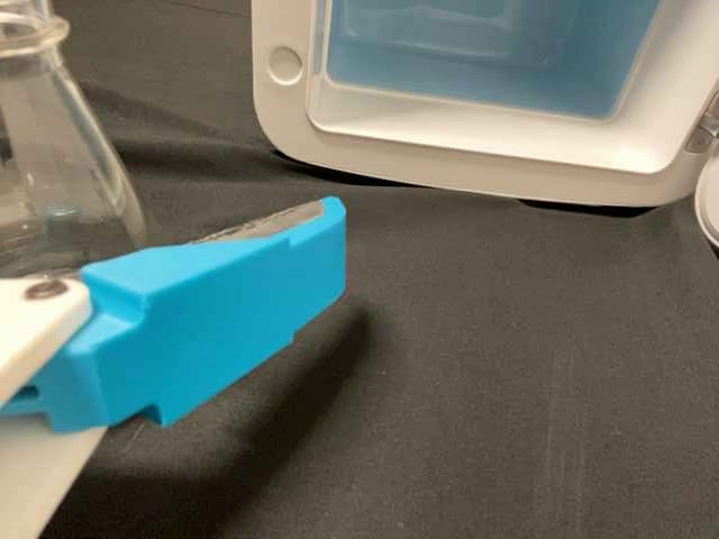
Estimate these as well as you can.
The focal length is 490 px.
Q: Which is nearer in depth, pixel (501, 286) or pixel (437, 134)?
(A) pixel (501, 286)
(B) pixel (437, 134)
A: (A) pixel (501, 286)
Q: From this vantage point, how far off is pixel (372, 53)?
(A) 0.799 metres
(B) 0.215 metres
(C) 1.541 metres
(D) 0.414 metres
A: (D) 0.414 metres
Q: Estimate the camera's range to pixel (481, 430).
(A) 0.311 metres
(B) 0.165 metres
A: (B) 0.165 metres
